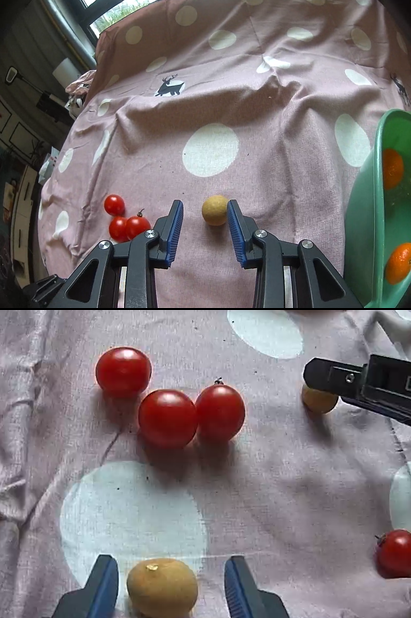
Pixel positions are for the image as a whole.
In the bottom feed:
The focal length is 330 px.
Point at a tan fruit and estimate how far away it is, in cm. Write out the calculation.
Pixel: (162, 588)
Edges: (126, 590), (198, 590)
Span in pixels = 198 − 126 = 72 px
Physical span ≈ 2.8 cm
Depth = focal length × physical span ÷ span in pixels = 330 × 2.8 ÷ 72 = 12.8 cm
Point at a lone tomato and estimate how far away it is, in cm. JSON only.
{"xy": [400, 553], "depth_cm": 15.8}
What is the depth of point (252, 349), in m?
0.220
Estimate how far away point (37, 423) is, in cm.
13.4
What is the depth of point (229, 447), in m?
0.178
